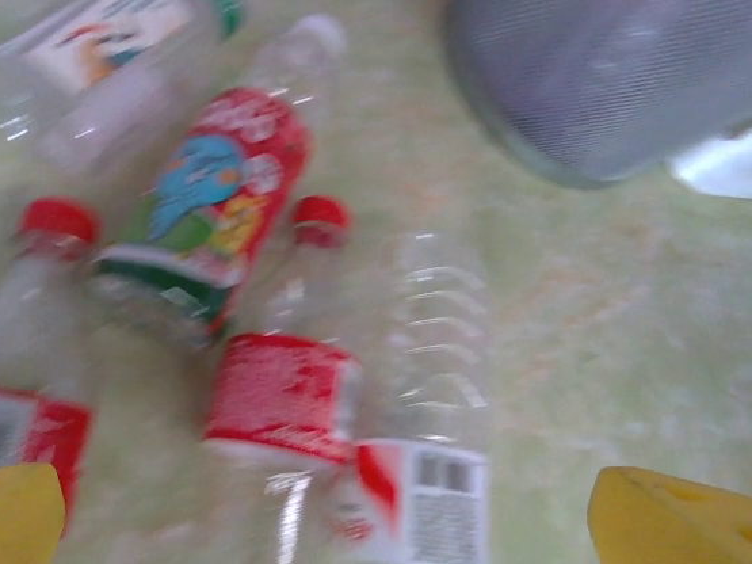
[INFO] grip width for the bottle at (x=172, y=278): 55 mm
